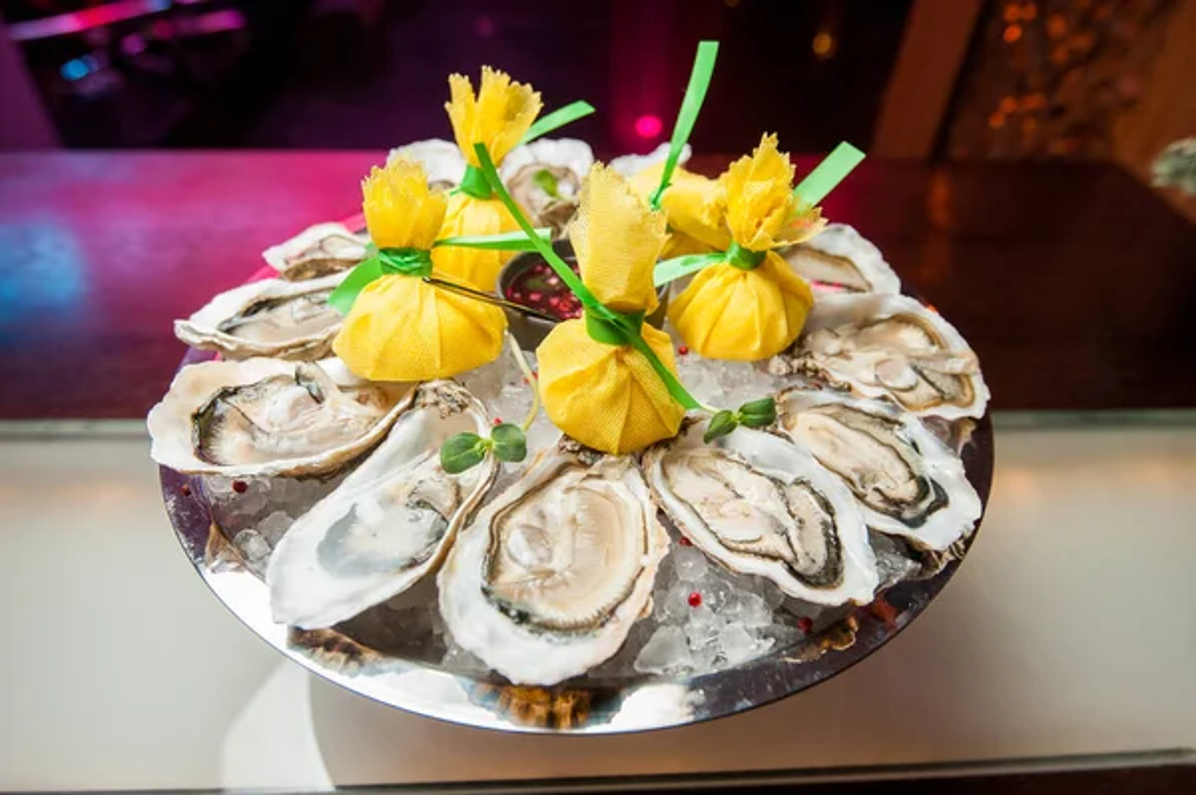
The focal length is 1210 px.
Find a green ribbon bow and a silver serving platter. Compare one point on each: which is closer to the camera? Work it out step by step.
Green ribbon bow: at (595, 307), depth ≈ 50.5 cm
Silver serving platter: at (573, 698), depth ≈ 45.5 cm
Compare the depths: 45.5 < 50.5
Closer to the camera: silver serving platter
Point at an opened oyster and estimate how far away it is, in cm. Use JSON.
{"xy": [270, 417], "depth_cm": 55.4}
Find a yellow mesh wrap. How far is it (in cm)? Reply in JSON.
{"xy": [600, 369], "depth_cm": 51.5}
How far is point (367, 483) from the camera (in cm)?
52.5
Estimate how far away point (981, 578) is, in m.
0.615
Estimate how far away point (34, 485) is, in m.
0.637
